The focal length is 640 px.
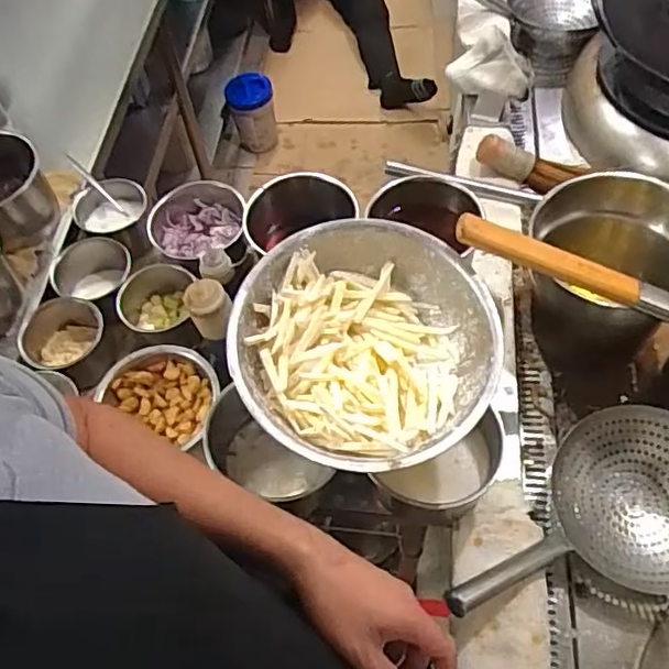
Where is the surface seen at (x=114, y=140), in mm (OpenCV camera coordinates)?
(-579, -512, 1678)

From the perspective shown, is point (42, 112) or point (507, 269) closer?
point (507, 269)

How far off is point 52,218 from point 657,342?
99.7cm

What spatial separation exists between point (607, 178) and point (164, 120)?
120.2cm

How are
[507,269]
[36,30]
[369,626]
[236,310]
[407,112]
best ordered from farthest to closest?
[407,112]
[36,30]
[507,269]
[236,310]
[369,626]

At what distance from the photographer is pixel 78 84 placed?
158.6 centimetres

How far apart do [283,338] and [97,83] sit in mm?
1195

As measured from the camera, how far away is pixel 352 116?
2521 millimetres

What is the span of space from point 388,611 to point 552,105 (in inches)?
46.91

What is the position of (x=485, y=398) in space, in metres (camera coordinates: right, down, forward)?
(0.161, 0.069, 0.678)

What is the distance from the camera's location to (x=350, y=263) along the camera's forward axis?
0.805m

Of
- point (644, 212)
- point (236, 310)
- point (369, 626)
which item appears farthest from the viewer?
point (644, 212)

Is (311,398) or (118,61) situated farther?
(118,61)

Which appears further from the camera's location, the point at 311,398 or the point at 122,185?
the point at 122,185

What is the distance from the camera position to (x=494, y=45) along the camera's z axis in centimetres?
120.6

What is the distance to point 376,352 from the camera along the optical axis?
2.505 feet

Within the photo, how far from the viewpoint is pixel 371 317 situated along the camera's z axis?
2.597 ft

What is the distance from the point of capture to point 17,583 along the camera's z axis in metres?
0.246

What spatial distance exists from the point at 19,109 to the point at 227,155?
2.827ft

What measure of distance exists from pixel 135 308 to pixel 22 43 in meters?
0.879

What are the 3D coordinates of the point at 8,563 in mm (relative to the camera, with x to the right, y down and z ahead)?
(-127, 90, 248)

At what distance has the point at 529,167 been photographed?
3.658ft

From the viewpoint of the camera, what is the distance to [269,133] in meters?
2.254
